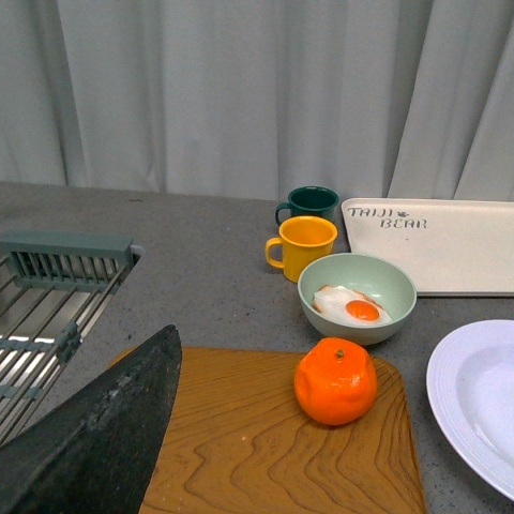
> Left or right of the gripper: the plate at pixel [500, 408]?
From what I can see, right.
> Tell me how far into the scene the plate at pixel [500, 408] sits, measured from the camera. (in mm)
It's about 415 millimeters away.
> I want to point straight at the plate at pixel [500, 408]. In my camera view, up or down?
Go down to aim at the plate at pixel [500, 408].
